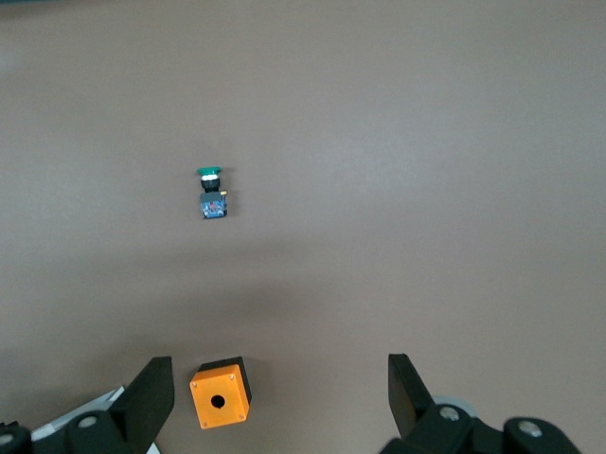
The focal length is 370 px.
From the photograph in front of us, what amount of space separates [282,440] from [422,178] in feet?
1.661

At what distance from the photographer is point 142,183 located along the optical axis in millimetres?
592

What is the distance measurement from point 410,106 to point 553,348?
0.471 m

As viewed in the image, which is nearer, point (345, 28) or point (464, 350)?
point (345, 28)

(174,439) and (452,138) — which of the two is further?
(174,439)

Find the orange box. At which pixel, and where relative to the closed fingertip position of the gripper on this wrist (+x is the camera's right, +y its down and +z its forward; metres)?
(219, 395), offset (-0.125, 0.204, 0.410)

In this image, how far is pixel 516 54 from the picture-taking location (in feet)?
1.862

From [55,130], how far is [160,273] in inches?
11.28

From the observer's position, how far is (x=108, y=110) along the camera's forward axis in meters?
0.582

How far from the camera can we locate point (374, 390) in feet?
2.041

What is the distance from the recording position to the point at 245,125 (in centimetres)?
58.2

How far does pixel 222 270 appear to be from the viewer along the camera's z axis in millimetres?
605

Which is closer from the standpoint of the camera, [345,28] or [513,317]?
[345,28]

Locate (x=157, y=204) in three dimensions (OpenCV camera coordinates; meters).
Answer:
(-0.241, -0.039, 0.595)

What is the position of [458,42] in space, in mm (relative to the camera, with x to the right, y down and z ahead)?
(239, -291, 567)

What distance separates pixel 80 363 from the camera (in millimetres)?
623

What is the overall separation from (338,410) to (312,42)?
608 mm

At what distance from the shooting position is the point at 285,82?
0.575 metres
